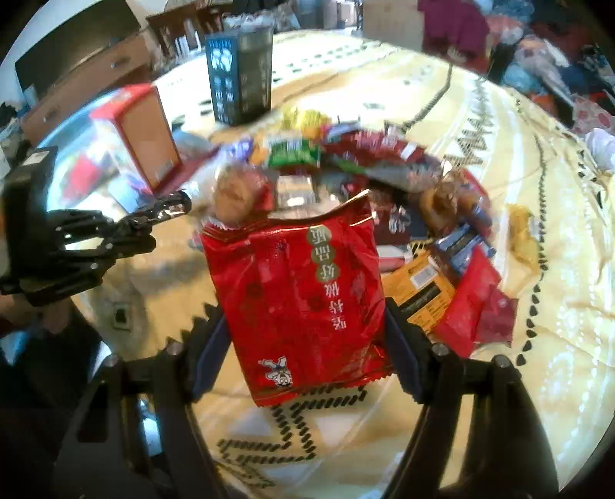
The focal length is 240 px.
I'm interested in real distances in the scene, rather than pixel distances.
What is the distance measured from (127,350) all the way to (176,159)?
0.882 ft

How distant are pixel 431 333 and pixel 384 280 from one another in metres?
0.070

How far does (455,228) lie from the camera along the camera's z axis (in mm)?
236

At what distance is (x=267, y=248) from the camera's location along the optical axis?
99mm

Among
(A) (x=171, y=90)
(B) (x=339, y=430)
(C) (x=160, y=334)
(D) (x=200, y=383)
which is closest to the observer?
(D) (x=200, y=383)

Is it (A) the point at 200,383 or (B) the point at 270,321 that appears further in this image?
(B) the point at 270,321

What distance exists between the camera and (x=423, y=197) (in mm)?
236

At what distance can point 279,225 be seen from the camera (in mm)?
100

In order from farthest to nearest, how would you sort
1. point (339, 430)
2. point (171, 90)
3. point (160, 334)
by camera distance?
point (171, 90), point (160, 334), point (339, 430)

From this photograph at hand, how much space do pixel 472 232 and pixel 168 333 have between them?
1.170 ft

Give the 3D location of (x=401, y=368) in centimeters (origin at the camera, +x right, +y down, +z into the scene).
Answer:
(3.8, 4.8, 7.5)

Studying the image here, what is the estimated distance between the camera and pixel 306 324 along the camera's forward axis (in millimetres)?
97

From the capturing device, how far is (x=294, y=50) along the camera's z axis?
0.665 metres

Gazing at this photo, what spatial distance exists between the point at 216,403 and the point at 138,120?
311 millimetres

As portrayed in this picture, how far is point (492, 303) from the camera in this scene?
0.181 metres

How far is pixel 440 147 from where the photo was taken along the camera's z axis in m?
0.342

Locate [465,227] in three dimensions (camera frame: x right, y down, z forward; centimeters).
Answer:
(19.3, -2.0, 23.3)

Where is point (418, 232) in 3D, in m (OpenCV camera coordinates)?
(0.125, -0.013, 0.235)

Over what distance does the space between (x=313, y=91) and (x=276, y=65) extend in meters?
0.260

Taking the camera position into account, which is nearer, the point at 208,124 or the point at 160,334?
the point at 160,334

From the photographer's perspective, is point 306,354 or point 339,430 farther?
point 339,430

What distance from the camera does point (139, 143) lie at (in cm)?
21.7

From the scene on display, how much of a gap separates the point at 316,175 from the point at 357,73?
19.04 inches
